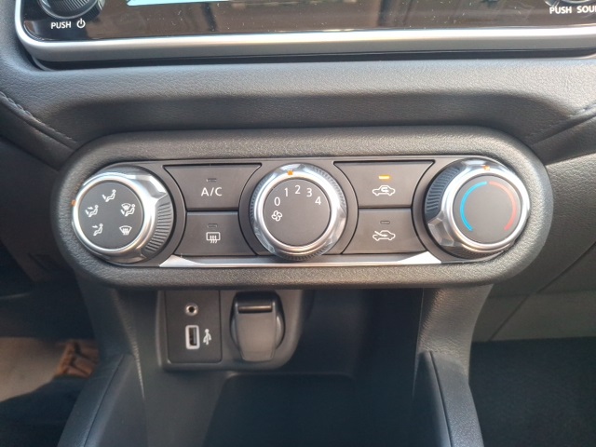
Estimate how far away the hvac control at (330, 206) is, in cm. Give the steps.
Opposite edges: (73, 217), (531, 209)
True size: about 26.0 cm
Size in the image = sqrt((531 - 73)^2 + (217 - 209)^2) = 458 px
Focal length: about 430 px
Distance = focal length * true size / size in the image = 430 * 26.0 / 458 = 24.4 cm
